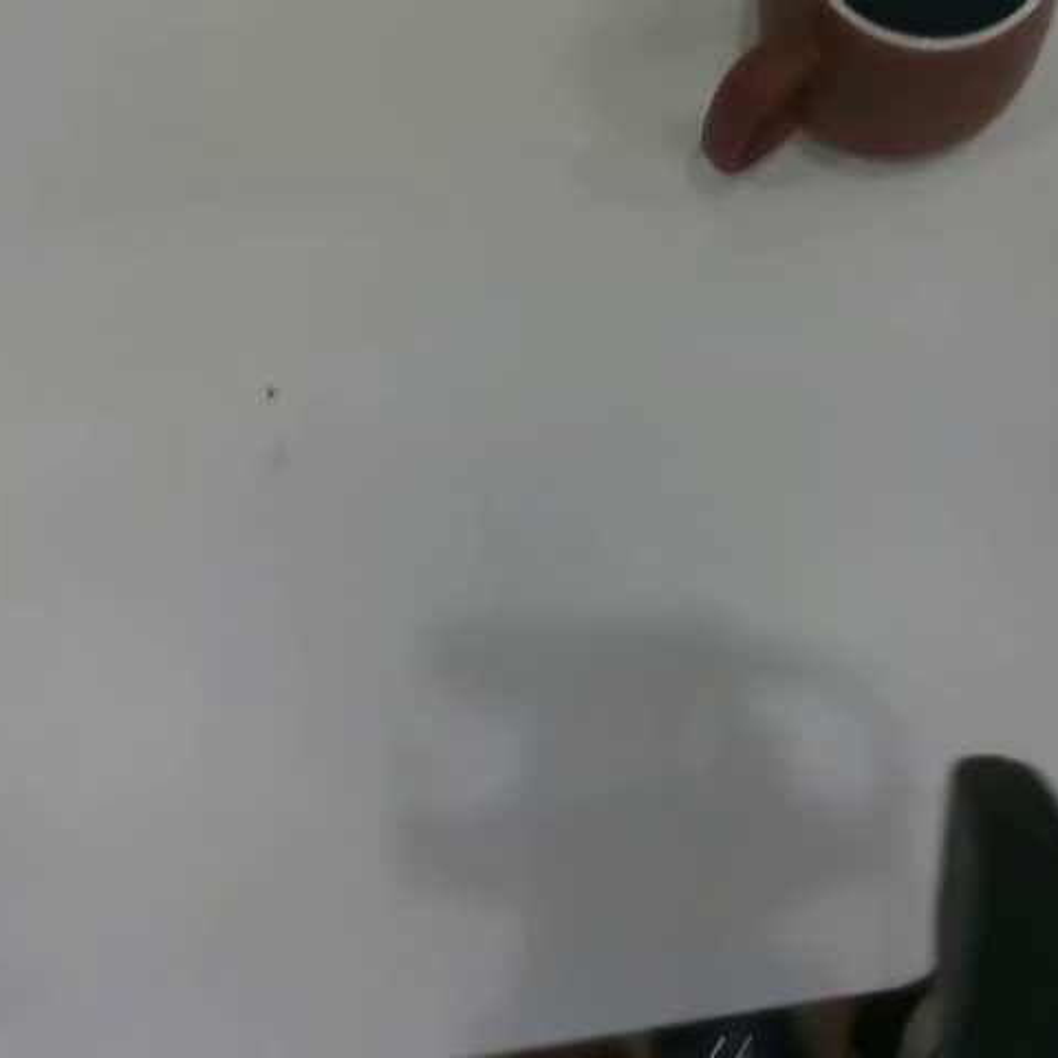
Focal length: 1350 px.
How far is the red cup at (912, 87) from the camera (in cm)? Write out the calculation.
True size ≈ 9.8 cm
Edge pixels: (719, 87), (1021, 87)
Apparent size = 1021 - 719 = 302 px
Distance from the camera = focal length × true size / apparent size = 1350 × 9.8 / 302 = 43.8 cm
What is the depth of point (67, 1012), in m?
0.45
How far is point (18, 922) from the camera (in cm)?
45.4
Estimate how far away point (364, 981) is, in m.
0.45
